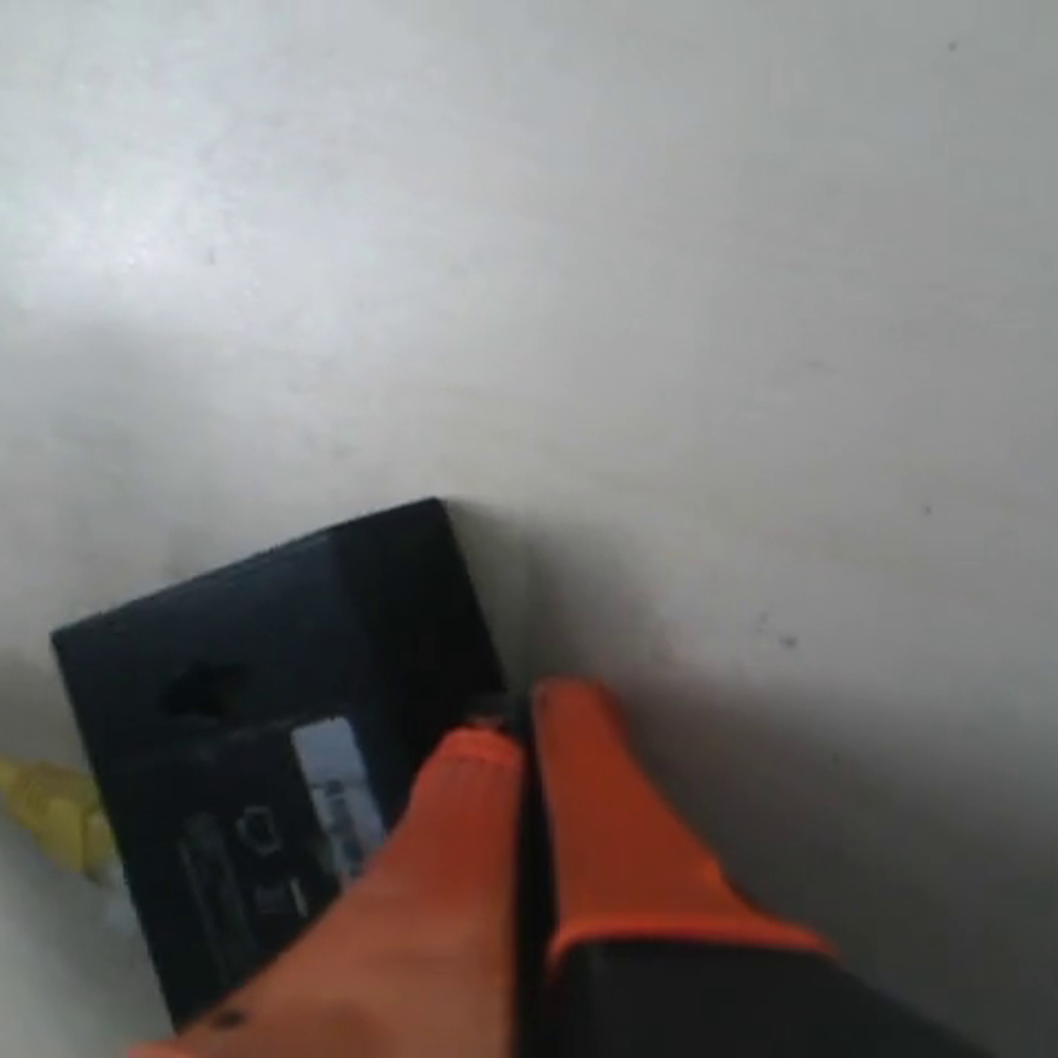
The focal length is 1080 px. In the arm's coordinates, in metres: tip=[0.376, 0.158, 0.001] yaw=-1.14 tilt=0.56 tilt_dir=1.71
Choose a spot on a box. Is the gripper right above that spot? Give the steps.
Box: at (258, 684)
Where the gripper would land: (630, 708)
Error right in the picture: about -0.028 m
Error up in the picture: about 0.011 m
Picture right, in the arm's axes = (cos(yaw), sin(yaw)) = (cos(-1.14), sin(-1.14)) = (0.418, -0.909)
Picture up, in the arm's axes = (-sin(yaw), cos(yaw)) = (0.909, 0.418)
Move = error right * picture right + error up * picture up = -0.028 * (0.418, -0.909) + 0.011 * (0.909, 0.418) = (-0.002, 0.030) m
Target = tip + move = (0.376, 0.158) + (-0.002, 0.030) = (0.374, 0.188) m
Distance to move = sqrt((-0.002)^2 + 0.030^2) = 0.030 m
Lined up (within 0.02 m)? 0.030 >= 0.02, so no
